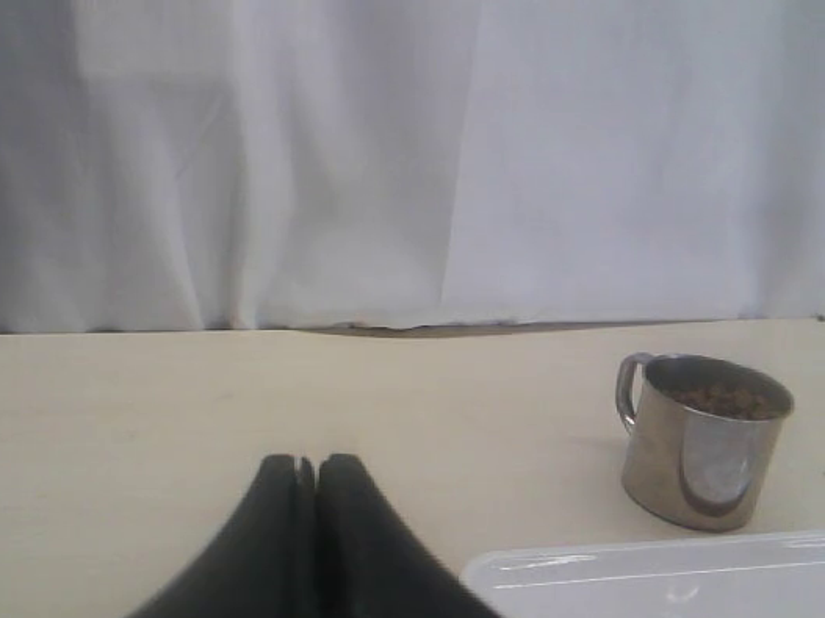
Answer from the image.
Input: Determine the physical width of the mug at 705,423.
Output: Best guess: 0.096 m.
